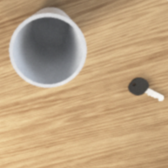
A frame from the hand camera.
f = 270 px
Depth to the key @ (143, 88), please. (in meters)
0.347
does the surface at (60, 164) sit closer to the lens than the cup @ (48, 49) does
Return a boolean.
false
What's the depth to the surface at (69, 101)? (in meters)
0.350
Tell me which of the surface at (79, 125) and the surface at (75, 5) is more distant from the lens.
surface at (79, 125)
